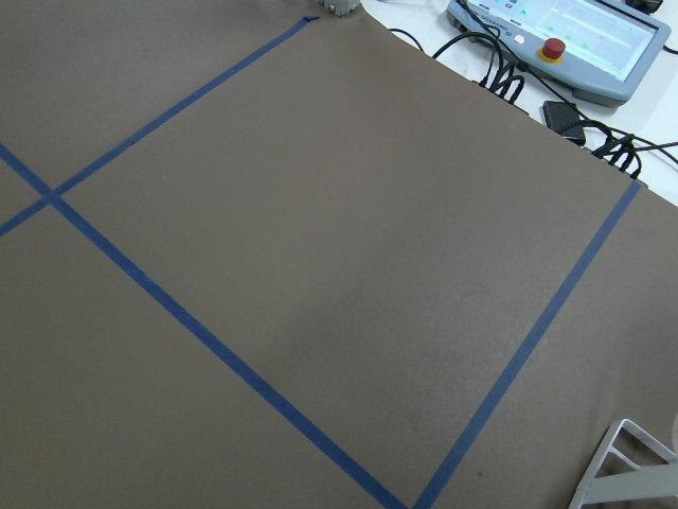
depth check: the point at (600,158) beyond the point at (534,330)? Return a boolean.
true
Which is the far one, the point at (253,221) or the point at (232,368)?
The point at (253,221) is further away.
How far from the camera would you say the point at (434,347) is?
15.6 inches.
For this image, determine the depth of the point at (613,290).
That's 17.2 inches.
